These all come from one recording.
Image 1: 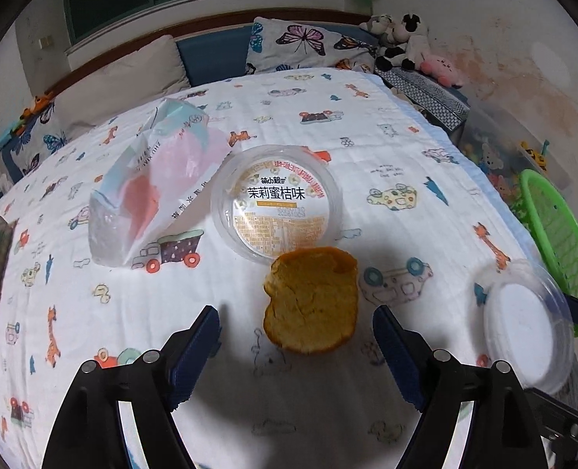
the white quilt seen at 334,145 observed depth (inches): 8.4
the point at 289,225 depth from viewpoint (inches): 5.0
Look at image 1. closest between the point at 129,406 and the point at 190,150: point at 129,406
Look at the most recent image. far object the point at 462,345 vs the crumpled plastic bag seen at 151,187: crumpled plastic bag seen at 151,187
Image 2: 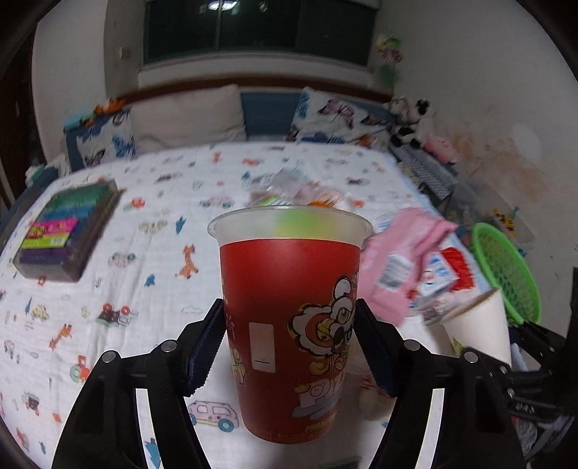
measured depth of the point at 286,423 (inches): 3.0
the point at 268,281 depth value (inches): 3.2
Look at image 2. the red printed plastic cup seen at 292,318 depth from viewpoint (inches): 3.2
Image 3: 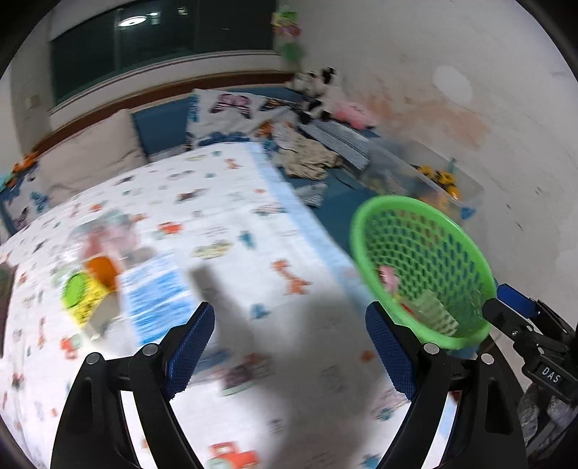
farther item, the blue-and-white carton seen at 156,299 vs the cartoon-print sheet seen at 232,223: cartoon-print sheet
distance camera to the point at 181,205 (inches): 12.6
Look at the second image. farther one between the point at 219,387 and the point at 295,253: point at 219,387
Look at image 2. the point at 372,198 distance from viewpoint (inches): 15.0
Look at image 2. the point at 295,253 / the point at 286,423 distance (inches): 3.0
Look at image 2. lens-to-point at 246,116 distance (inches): 41.1
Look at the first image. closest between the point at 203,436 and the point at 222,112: point at 203,436
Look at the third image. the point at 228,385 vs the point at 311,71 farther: point at 311,71
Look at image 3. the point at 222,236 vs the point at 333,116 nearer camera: point at 222,236
